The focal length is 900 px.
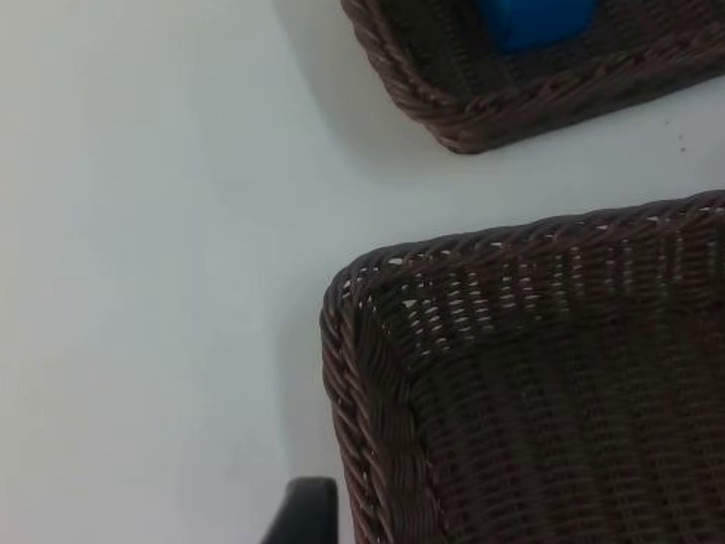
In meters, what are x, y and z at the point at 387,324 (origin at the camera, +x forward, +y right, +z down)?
(0.402, 0.011, 0.023)

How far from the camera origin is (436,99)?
0.421 metres

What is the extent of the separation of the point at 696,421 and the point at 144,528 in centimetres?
25.0

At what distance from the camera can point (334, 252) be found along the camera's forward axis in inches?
18.35

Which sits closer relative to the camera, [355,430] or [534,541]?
[355,430]

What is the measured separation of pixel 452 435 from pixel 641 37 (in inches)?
9.99

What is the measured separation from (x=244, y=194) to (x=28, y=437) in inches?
6.49

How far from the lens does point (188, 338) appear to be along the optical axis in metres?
0.443

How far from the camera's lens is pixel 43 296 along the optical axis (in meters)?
0.455

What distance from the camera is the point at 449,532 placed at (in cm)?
38.4

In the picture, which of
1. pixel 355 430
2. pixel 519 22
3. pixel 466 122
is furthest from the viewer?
pixel 519 22

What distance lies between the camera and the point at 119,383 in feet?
1.418

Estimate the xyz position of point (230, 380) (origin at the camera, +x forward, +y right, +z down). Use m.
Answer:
(0.433, -0.064, 0.052)

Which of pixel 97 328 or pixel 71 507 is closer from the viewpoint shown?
pixel 71 507

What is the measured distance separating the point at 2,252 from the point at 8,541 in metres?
0.152

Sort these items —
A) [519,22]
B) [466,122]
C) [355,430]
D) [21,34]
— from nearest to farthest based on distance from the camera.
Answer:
[355,430] < [466,122] < [519,22] < [21,34]

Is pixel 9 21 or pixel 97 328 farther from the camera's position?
pixel 9 21

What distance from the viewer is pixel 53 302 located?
17.85 inches

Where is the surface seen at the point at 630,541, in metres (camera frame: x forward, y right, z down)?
(0.383, 0.112, 0.113)

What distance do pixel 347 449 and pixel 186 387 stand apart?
11.2 cm

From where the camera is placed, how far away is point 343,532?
1.296 ft

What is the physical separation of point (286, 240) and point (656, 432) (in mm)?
202

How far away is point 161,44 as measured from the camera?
535mm
